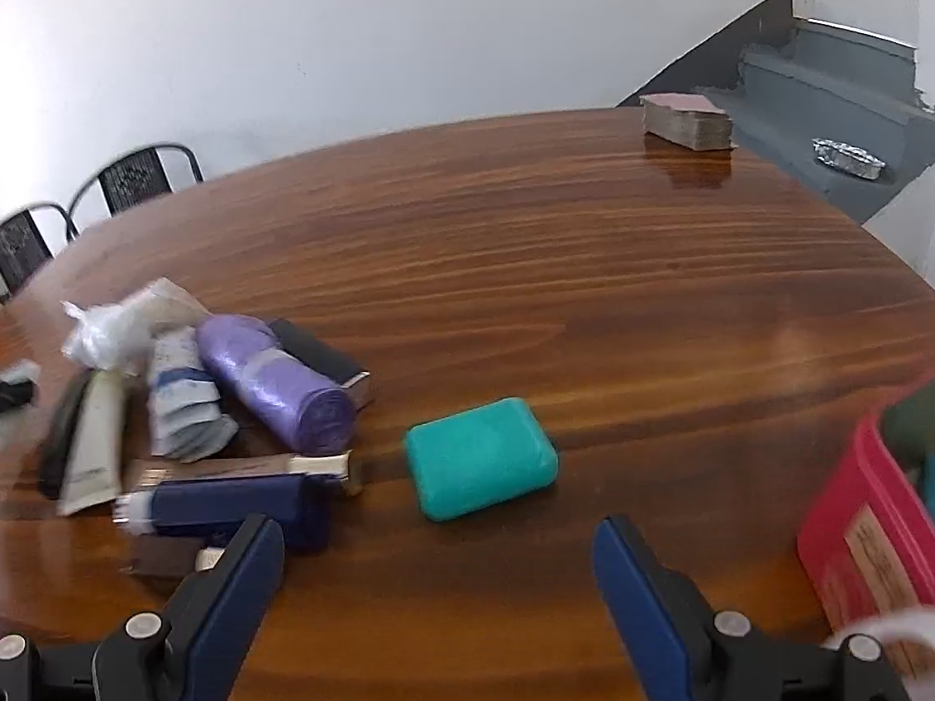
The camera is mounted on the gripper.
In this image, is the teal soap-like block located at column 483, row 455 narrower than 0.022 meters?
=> No
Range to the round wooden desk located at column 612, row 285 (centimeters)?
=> That's 27.5 centimeters.
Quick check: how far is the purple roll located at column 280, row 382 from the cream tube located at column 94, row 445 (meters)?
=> About 0.118 meters apart.
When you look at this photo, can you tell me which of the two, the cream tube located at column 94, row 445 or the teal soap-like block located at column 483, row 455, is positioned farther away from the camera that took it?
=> The farther one is the cream tube.
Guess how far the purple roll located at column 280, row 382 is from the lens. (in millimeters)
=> Maybe 207 millimeters.
